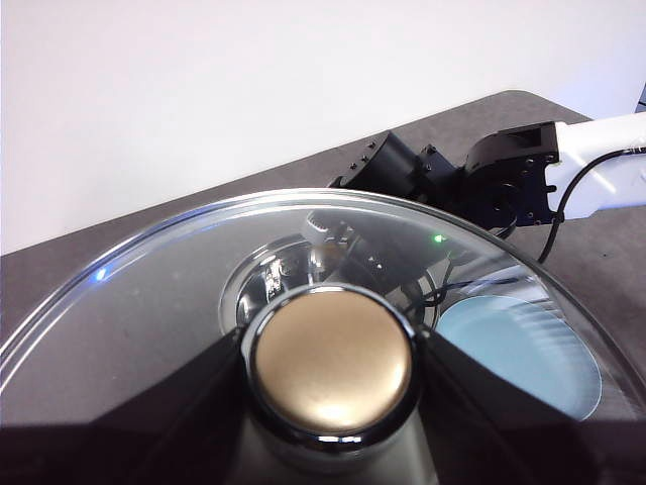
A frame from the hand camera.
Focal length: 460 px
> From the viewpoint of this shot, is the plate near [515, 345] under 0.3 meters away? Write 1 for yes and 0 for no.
1
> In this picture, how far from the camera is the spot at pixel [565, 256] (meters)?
Depth: 0.719 meters.
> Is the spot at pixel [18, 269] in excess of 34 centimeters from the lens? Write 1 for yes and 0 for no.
1
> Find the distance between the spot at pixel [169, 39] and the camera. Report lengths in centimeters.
73.1 centimeters from the camera.
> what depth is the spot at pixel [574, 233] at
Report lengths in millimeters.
About 755 millimeters from the camera.
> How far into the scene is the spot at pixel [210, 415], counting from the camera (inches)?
About 3.7 inches.
